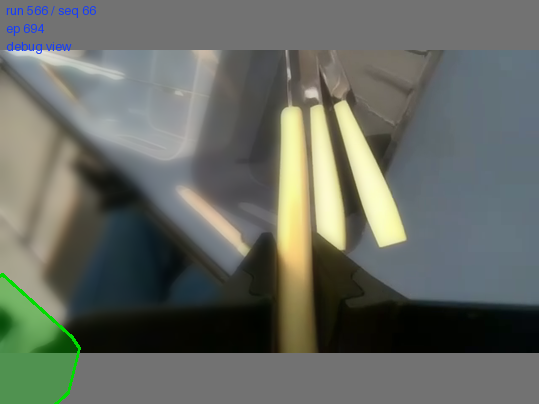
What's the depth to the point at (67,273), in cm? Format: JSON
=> {"result_cm": 171.6}
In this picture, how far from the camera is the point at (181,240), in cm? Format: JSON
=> {"result_cm": 33.4}
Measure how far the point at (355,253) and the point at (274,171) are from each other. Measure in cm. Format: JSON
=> {"result_cm": 11.4}
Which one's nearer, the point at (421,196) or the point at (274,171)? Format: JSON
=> {"result": "point at (421,196)"}
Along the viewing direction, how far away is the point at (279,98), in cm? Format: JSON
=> {"result_cm": 26.3}
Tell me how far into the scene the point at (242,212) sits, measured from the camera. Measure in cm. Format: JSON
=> {"result_cm": 30.0}
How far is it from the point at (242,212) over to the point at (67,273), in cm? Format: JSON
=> {"result_cm": 193.6}
